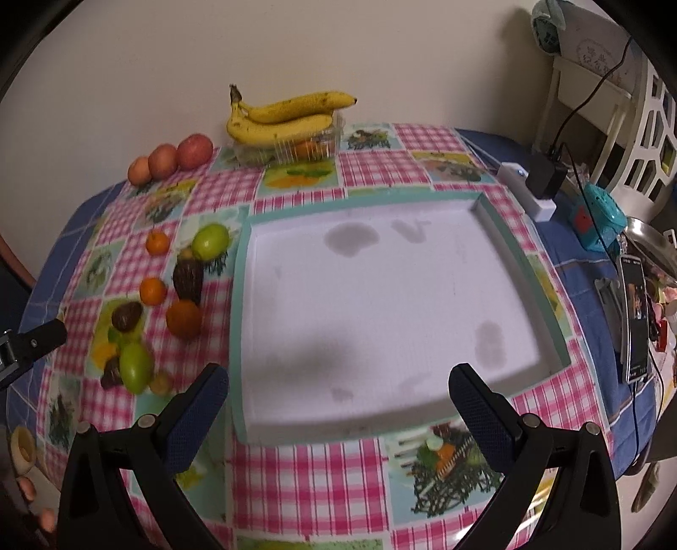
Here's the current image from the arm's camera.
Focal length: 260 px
Of the cloth at [295, 478] and the tray at [243, 321], the camera is farther from the tray.
Measured from the camera, the black plug at [543, 178] is 252mm away.
The camera is separated from the bananas at [279, 123] by 356mm.
The camera sees the spot at pixel [279, 122] at a depth of 352mm.
The 3D distance between the black plug at [543, 178] and the cloth at [295, 478] comes to 449mm.
Taking depth into account, the tray at [243, 321] and the bananas at [279, 123] are 331mm apart.
The camera is separated from the spot at pixel [426, 173] by 332mm.
